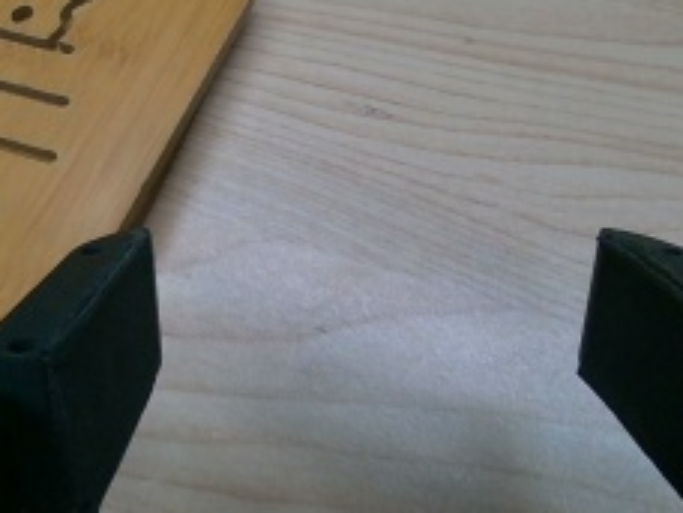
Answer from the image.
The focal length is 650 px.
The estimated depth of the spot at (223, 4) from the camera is 6.7 inches.
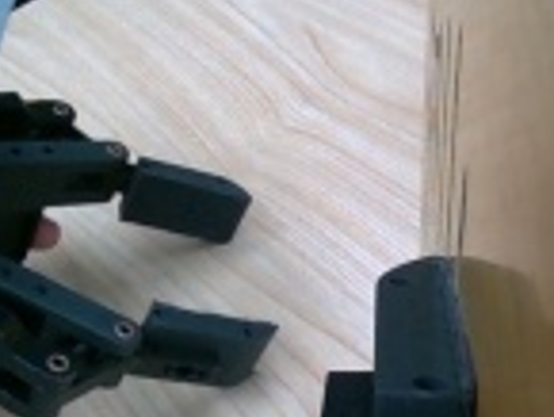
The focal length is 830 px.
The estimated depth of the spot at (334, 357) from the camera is 10.1 inches.
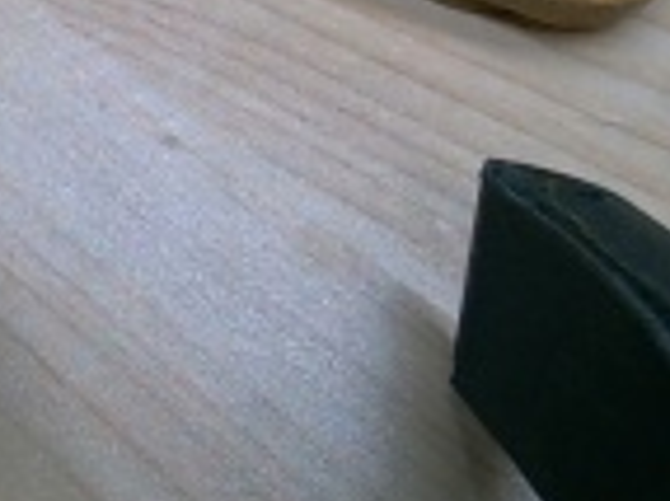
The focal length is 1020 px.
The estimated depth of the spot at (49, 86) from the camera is 4.7 inches.
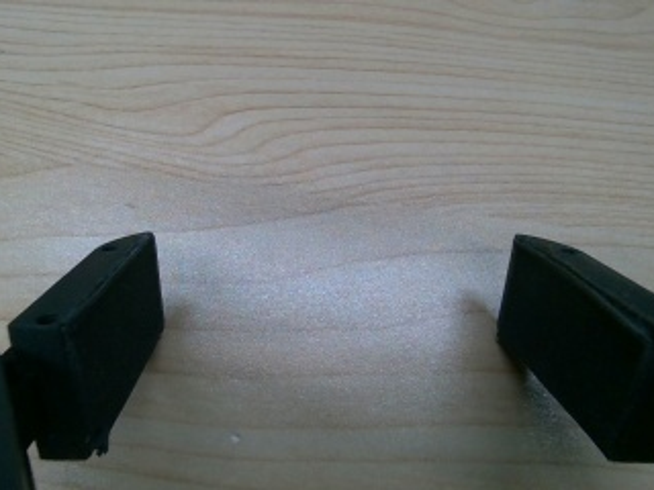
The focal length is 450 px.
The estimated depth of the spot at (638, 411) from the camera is 2.6 inches.
